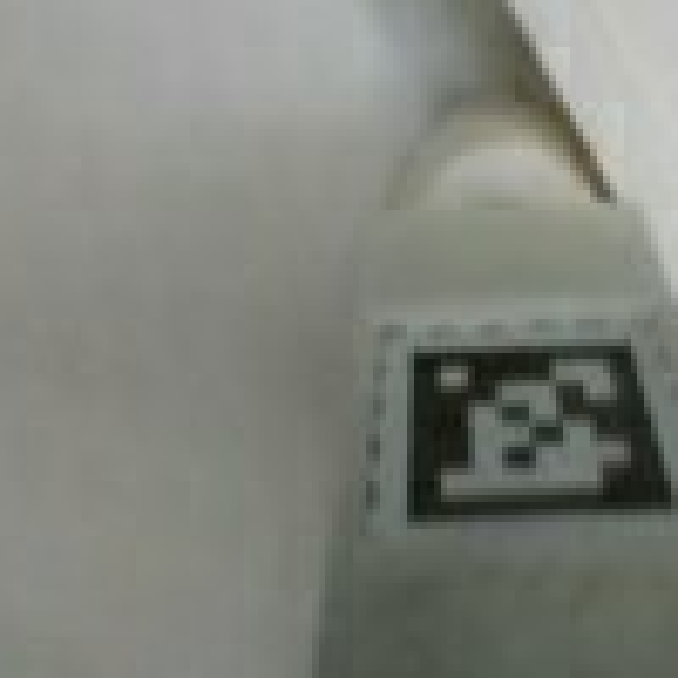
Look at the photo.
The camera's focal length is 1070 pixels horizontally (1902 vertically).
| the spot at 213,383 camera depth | 161 millimetres |
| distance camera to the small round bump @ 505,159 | 131 millimetres |
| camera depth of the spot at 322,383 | 160 millimetres |
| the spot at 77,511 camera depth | 167 millimetres |
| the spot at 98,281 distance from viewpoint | 161 millimetres |
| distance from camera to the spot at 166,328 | 161 millimetres |
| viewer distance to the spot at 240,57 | 154 millimetres |
